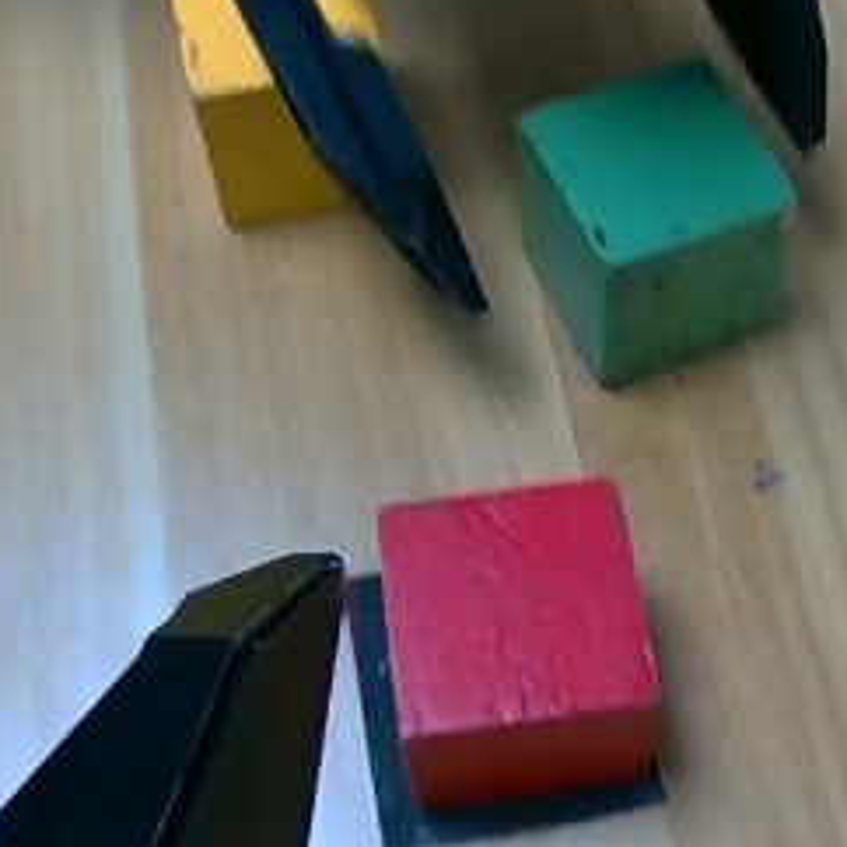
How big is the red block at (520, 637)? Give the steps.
Real size ≈ 5.3 cm
Edges: (501, 491), (541, 793)
Apparent size = √((541 − 501)² + (793 − 491)²) = 305 px
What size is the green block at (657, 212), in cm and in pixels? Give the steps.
Real size ≈ 5.4 cm
Edges: (605, 88), (712, 343)
Apparent size = √((712 − 605)² + (343 − 88)²) = 277 px
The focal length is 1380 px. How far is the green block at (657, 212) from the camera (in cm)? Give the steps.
Distance from the camera = focal length × real size / apparent size = 1380 × 5.4 / 277 = 26.9 cm
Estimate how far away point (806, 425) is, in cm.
27.7
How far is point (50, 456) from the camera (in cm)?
26.9
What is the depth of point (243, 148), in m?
0.279
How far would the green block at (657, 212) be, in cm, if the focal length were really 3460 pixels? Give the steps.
Distance from the camera = focal length × real size / apparent size = 3460 × 5.4 / 277 = 67.5 cm
